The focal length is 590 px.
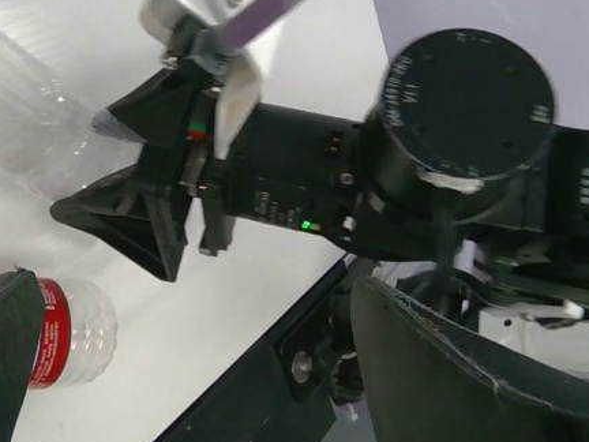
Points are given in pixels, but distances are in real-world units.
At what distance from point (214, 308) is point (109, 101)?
0.618 feet

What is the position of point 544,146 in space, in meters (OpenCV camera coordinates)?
(0.076, -0.023, 0.194)

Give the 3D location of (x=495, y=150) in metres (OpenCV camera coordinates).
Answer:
(0.061, -0.022, 0.192)

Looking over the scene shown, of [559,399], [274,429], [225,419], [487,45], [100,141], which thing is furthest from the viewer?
[274,429]

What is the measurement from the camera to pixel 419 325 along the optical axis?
0.353ft

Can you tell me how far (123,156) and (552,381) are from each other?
0.277 m

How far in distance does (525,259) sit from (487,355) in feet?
0.572

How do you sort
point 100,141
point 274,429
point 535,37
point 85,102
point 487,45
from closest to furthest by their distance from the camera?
point 487,45
point 100,141
point 85,102
point 274,429
point 535,37

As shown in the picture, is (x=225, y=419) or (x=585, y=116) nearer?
(x=225, y=419)

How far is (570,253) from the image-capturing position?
24.9 centimetres

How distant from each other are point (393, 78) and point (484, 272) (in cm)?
11.2

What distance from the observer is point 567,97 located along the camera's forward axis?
2.419ft

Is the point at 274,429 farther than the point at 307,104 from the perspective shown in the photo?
No

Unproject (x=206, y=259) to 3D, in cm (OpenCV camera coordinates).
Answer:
(-7.4, 3.2, 48.2)

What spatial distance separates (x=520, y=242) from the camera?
254 millimetres

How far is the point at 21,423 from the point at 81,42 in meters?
0.254

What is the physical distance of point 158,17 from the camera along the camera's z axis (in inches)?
7.68

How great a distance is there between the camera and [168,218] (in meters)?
0.250

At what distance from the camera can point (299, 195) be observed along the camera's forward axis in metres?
0.262

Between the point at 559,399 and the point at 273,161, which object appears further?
the point at 273,161

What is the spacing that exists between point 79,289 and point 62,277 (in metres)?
0.045

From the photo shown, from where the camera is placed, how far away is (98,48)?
1.319 ft

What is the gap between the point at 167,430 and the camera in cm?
44.6
